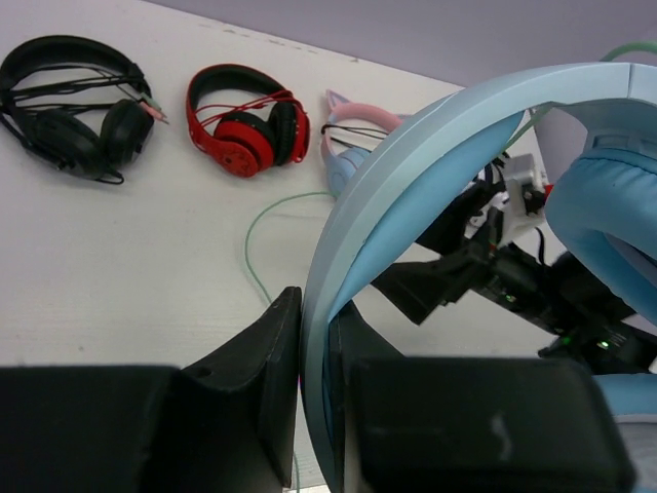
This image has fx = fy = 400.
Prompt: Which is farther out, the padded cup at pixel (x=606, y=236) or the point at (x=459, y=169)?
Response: the padded cup at pixel (x=606, y=236)

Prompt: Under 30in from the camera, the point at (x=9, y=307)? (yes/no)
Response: yes

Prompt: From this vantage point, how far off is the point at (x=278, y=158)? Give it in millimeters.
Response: ~558mm

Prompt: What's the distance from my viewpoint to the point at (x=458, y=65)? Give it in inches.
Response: ~31.1in

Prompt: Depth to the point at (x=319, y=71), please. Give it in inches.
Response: ~27.7in

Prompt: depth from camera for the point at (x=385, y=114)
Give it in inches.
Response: ~27.2in

